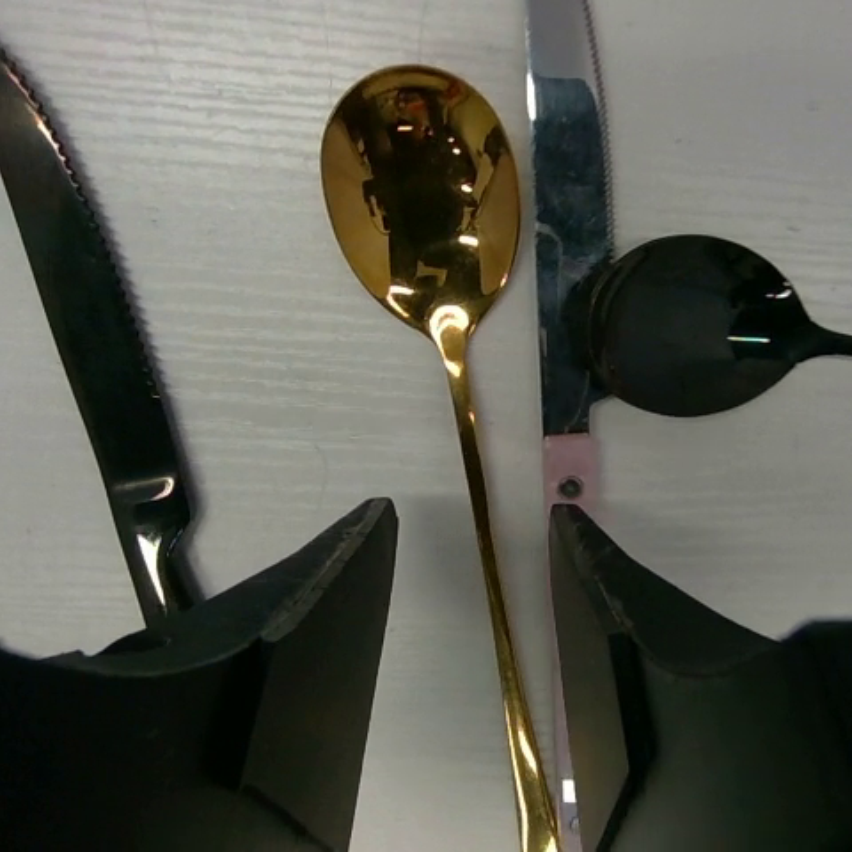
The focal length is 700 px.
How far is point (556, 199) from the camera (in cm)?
15.0
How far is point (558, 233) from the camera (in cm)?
15.1
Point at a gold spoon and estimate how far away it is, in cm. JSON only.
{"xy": [419, 167], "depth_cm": 13.4}
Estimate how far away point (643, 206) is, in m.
0.153
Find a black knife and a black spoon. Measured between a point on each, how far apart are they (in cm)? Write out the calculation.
Black knife: pixel (96, 332), depth ≈ 15.5 cm
Black spoon: pixel (694, 323), depth ≈ 14.1 cm
Difference across the image ≈ 13.0 cm
Depth difference = 15.5 - 14.1 = 1.4 cm
Distance = √(difference across the image² + depth difference²) = √(13.0² + 1.4²) = 13.1 cm
